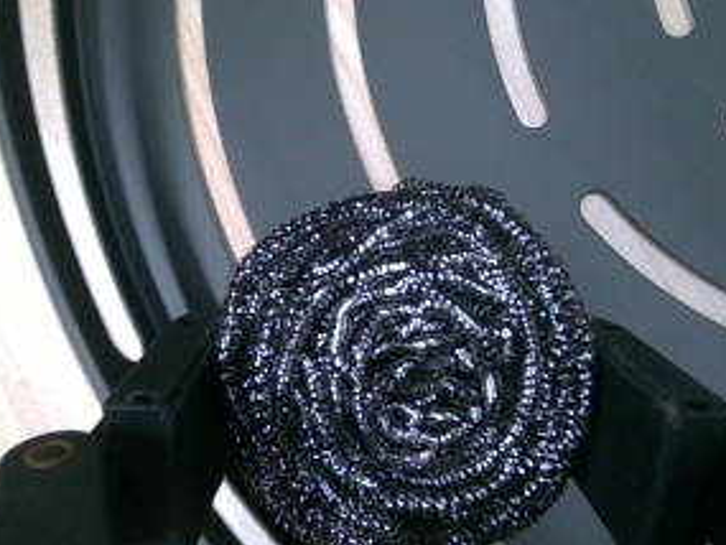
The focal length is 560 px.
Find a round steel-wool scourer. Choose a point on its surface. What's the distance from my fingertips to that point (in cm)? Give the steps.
Where the fingertips would meet: pixel (379, 335), depth ≈ 11.2 cm
Round steel-wool scourer: pixel (406, 352), depth ≈ 6.3 cm
Forward = object depth - fingertip depth = 6.3 - 11.2 = -4.9 cm
Right of the fingertips ≈ -0.1 cm
Down from the fingertips ≈ -0.1 cm
Total distance = sqrt(forward^2 + right^2 + down^2) = sqrt((-4.9)^2 + (-0.1)^2 + (-0.1)^2) = 4.9 cm
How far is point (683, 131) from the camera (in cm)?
13.4
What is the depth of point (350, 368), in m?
0.064
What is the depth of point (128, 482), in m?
0.066
